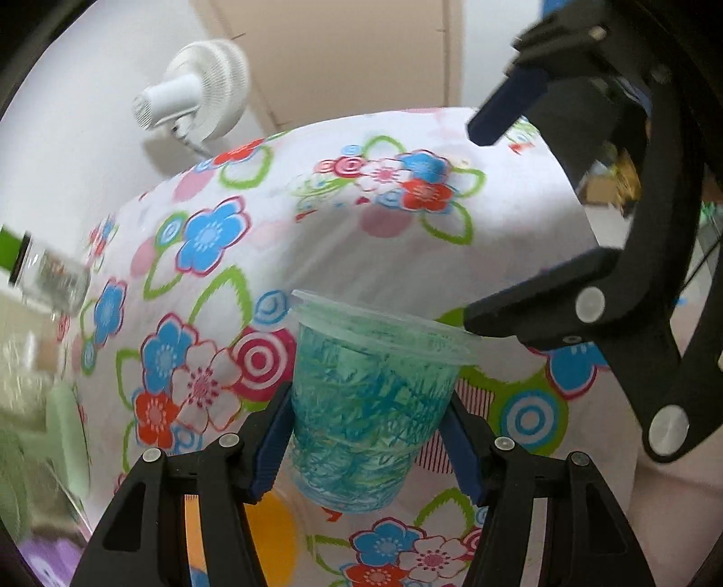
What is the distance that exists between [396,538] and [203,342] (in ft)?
0.623

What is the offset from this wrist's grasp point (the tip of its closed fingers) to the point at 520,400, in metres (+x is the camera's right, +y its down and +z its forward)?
(0.092, 0.016, 0.009)

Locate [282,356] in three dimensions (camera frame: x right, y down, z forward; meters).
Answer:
(-0.052, 0.027, 0.171)

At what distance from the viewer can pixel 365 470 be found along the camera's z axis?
8.5cm

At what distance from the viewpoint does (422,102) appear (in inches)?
35.98

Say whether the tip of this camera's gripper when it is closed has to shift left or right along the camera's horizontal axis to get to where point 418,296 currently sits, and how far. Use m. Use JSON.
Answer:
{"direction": "right", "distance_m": 0.033}

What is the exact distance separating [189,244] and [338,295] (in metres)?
0.161

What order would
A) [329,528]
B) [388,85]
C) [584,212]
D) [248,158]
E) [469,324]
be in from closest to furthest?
[469,324]
[329,528]
[584,212]
[248,158]
[388,85]

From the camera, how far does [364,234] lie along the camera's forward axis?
185 mm

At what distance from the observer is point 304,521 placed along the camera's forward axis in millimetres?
138

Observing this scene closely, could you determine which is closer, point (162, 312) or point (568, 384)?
point (568, 384)

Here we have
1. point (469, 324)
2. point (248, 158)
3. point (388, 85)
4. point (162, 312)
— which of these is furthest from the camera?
point (388, 85)

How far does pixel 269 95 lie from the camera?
85.4cm

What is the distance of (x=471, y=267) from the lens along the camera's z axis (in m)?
0.167

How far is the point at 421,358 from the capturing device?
79 millimetres

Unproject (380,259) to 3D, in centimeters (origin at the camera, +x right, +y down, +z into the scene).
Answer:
(1.1, -3.6, 17.8)

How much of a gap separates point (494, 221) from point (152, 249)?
32.3 centimetres

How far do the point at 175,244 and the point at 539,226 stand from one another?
318 millimetres

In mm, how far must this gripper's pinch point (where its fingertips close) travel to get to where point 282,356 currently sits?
66

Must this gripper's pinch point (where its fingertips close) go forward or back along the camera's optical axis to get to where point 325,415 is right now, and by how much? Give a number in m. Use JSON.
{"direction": "back", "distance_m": 0.046}

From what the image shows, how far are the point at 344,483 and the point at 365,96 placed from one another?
1264 millimetres

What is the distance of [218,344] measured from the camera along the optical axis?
18.1cm

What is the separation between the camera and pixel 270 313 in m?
0.180

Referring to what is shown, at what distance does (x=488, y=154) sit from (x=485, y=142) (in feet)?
0.318

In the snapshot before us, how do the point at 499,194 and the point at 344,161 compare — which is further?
the point at 344,161

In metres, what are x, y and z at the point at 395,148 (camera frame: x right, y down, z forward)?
(0.027, -0.143, 0.207)
